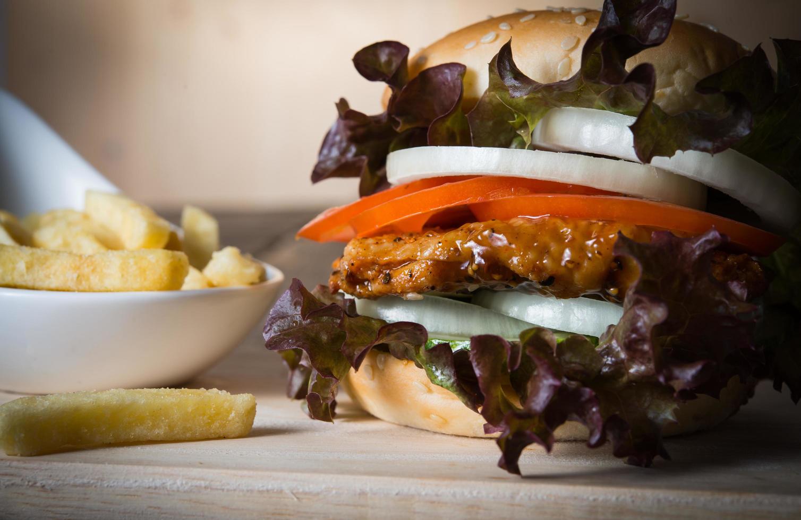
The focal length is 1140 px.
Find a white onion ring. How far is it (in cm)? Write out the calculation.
Pixel: (545, 170)
Endpoints: (389, 156), (704, 187)
Size in the image = √((704 - 389)² + (187 - 156)²) = 317 px
True size ≈ 7.4 cm
Depth = focal length × true size / size in the image = 1140 × 7.4 / 317 = 26.6 cm
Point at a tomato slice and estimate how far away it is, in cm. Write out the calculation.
Pixel: (629, 215)
Endpoints: (470, 206), (783, 239)
Size in the image = √((783 - 470)² + (239 - 206)²) = 315 px
True size ≈ 7.3 cm
Depth = focal length × true size / size in the image = 1140 × 7.3 / 315 = 26.4 cm
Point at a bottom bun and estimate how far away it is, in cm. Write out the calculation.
Pixel: (453, 418)
Endpoints: (348, 393), (729, 415)
Size in the image = √((729 - 348)² + (415 - 393)²) = 382 px
True size ≈ 9.6 cm
Depth = focal length × true size / size in the image = 1140 × 9.6 / 382 = 28.6 cm
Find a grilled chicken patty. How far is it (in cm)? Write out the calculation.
Pixel: (504, 261)
Endpoints: (335, 265), (755, 261)
Size in the image = √((755 - 335)² + (265 - 261)²) = 420 px
True size ≈ 9.5 cm
Depth = focal length × true size / size in the image = 1140 × 9.5 / 420 = 25.8 cm
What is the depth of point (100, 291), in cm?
30.7
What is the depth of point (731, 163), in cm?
26.5
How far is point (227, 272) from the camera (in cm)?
32.6
